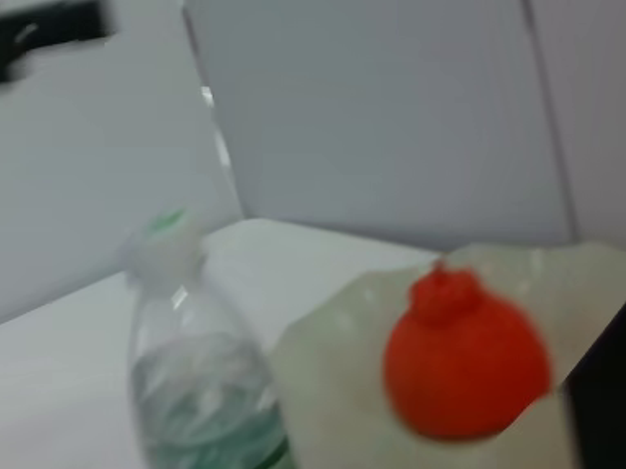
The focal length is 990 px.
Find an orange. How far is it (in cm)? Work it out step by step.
Position in the image: (463, 360)
Edges: (394, 411), (517, 307)
Size in pixels = √((517 - 394)² + (411 - 307)²) = 161 px
Actual size ≈ 8.2 cm
Distance = focal length × actual size / size in pixels = 990 × 8.2 / 161 = 50.4 cm
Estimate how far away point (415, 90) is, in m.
0.748
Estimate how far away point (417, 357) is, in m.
0.505
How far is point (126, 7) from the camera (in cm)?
95.4
